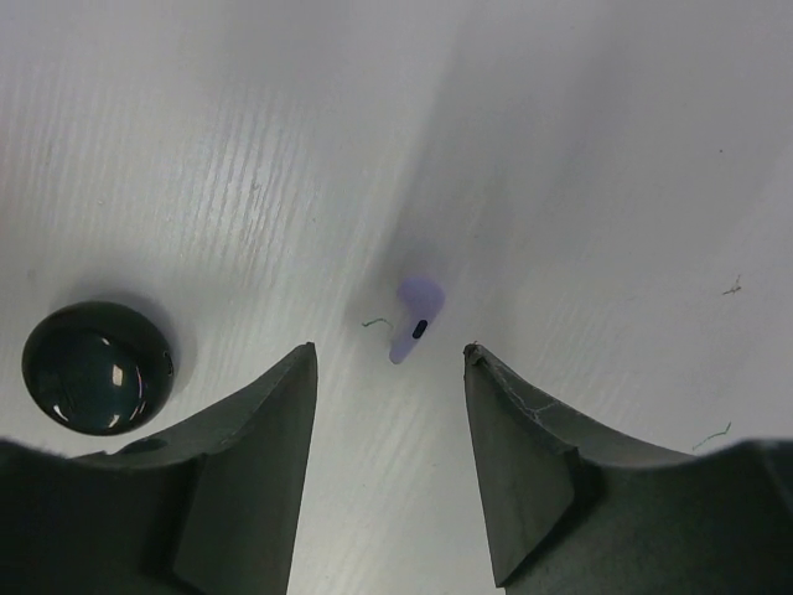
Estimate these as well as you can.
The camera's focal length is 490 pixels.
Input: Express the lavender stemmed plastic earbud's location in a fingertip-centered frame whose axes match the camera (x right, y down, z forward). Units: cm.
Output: 1.1, -1.8, 1.6
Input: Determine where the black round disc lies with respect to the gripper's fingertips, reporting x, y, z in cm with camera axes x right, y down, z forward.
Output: -9.8, 0.6, 1.1
